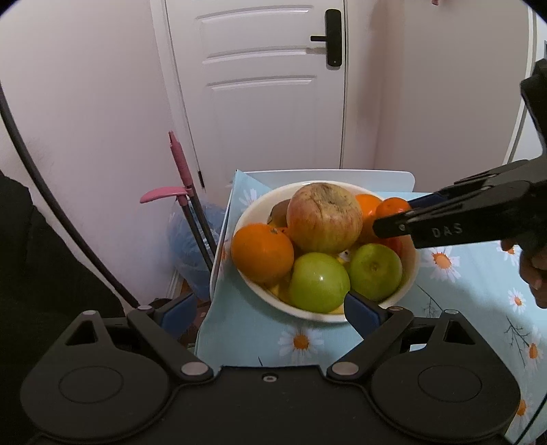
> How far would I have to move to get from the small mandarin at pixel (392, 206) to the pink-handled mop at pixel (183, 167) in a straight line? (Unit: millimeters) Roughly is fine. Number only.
377
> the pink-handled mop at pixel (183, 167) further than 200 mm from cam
Yes
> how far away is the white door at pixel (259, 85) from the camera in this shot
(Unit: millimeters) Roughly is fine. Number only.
996
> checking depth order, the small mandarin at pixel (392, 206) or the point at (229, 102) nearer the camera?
small mandarin at pixel (392, 206)
